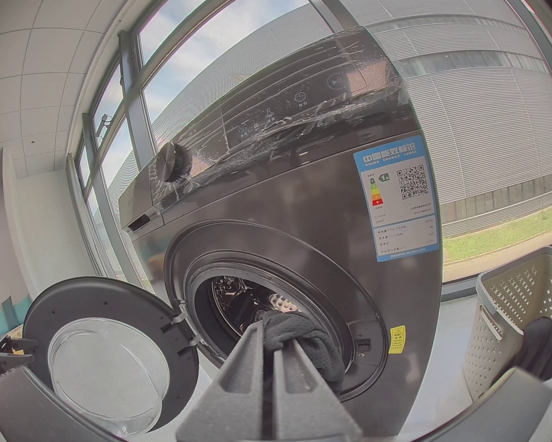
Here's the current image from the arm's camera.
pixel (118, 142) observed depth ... 1.500 m
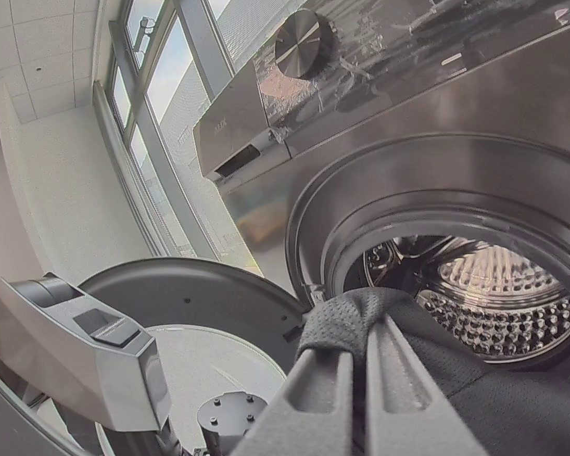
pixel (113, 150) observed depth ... 3.744 m
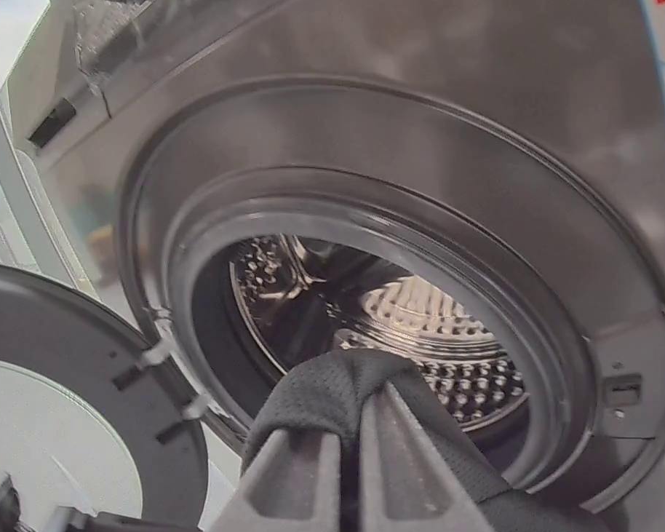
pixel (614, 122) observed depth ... 0.117 m
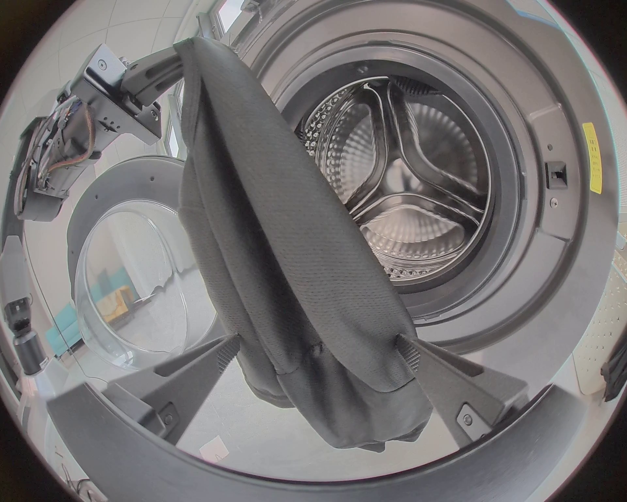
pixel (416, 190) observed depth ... 0.360 m
